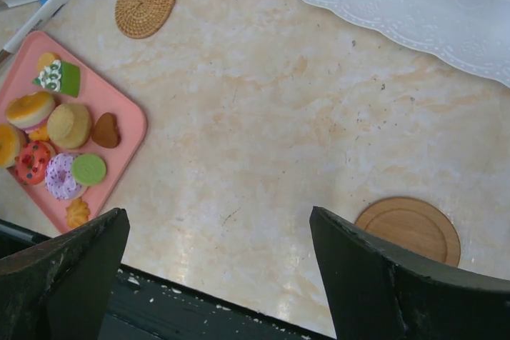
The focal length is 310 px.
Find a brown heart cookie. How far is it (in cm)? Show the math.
Location: (105, 132)
Edges: (106, 113), (106, 147)
Size in pixels = 147 - 113 = 34 px
True size ≈ 4.8 cm
Depth = focal length · true size / size in pixels = 310 · 4.8 / 34 = 43.8 cm
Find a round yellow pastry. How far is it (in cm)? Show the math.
Location: (69, 121)
Edges: (69, 103), (69, 148)
Size in pixels = 148 - 103 = 45 px
True size ≈ 6.2 cm
Depth = focal length · true size / size in pixels = 310 · 6.2 / 45 = 42.7 cm
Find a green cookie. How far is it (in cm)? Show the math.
Location: (88, 168)
Edges: (88, 153), (88, 186)
Size in pixels = 186 - 153 = 33 px
True size ≈ 4.5 cm
Depth = focal length · true size / size in pixels = 310 · 4.5 / 33 = 42.3 cm
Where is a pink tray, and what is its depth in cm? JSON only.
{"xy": [101, 97], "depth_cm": 44.8}
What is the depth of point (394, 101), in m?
0.303
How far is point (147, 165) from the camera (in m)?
0.411
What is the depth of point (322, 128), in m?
0.328
